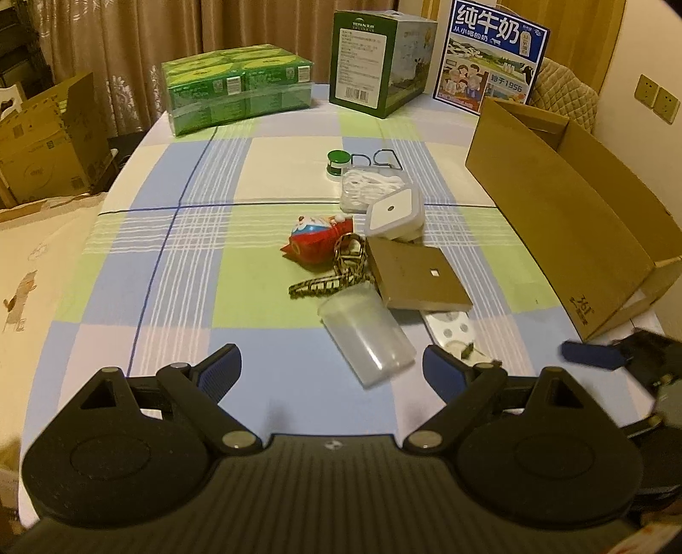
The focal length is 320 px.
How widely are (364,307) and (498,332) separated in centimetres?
14.0

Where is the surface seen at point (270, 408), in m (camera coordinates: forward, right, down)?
(0.219, -0.047, 0.102)

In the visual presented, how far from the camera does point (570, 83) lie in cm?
59.2

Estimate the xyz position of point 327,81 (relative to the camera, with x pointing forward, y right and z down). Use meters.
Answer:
(1.332, -0.029, -0.911)

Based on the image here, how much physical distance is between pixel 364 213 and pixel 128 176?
35.7 cm

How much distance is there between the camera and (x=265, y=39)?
3.843 ft

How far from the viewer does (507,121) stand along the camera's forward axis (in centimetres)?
34.2

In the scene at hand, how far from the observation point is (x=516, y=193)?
0.359m

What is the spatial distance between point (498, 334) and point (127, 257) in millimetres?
395

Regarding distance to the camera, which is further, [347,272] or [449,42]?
[449,42]

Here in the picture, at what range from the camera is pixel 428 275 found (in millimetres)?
285

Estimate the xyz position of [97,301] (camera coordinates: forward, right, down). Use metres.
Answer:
(0.260, -0.241, 0.031)

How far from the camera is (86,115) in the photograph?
76.5cm

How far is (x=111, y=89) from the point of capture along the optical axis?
44.41 inches

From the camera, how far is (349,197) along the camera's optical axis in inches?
14.23

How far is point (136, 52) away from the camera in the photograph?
1043 millimetres

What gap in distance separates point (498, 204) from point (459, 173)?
0.086 metres

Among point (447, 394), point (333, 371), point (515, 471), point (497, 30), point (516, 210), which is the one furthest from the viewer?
point (497, 30)

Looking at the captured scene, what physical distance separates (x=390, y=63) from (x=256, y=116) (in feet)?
0.849

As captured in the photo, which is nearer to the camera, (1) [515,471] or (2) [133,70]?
(1) [515,471]

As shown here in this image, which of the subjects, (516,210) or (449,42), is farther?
(449,42)

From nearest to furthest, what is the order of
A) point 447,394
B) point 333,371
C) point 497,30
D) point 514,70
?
point 447,394, point 333,371, point 497,30, point 514,70
